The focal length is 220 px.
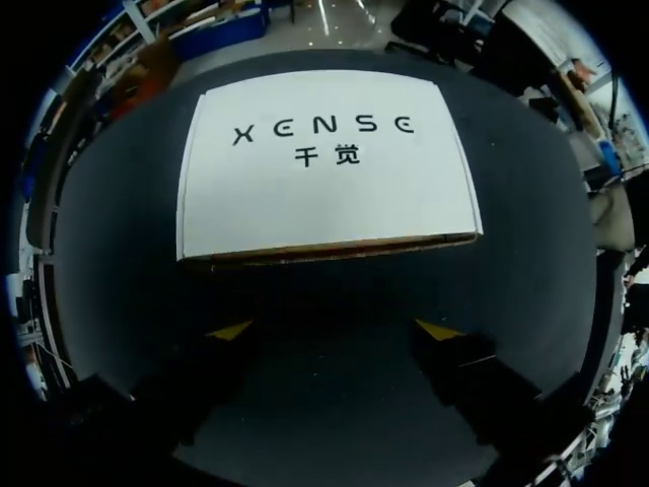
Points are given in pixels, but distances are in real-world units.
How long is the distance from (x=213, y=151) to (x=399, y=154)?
13.4 centimetres

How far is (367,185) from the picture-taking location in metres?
0.130

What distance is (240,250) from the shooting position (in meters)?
0.123

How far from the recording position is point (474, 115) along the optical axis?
18.2 cm

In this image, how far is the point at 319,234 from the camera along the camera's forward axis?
126mm

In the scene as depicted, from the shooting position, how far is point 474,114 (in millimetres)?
182

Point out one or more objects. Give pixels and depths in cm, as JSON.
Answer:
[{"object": "box", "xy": [325, 167], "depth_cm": 12.9}]

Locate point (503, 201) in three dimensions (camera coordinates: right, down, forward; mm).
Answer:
(186, -54, 176)

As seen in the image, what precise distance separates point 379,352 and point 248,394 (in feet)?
0.402

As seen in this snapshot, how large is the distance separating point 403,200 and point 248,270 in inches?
4.85

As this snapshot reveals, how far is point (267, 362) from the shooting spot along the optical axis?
0.499 feet

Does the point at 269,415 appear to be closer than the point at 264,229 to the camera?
No

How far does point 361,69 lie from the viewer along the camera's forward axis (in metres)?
0.178

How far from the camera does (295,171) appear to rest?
5.04 inches

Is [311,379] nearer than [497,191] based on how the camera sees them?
Yes

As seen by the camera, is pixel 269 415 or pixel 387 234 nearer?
pixel 387 234

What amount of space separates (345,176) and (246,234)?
0.234ft

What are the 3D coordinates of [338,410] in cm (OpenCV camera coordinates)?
(0.4, 14.3, 15.3)
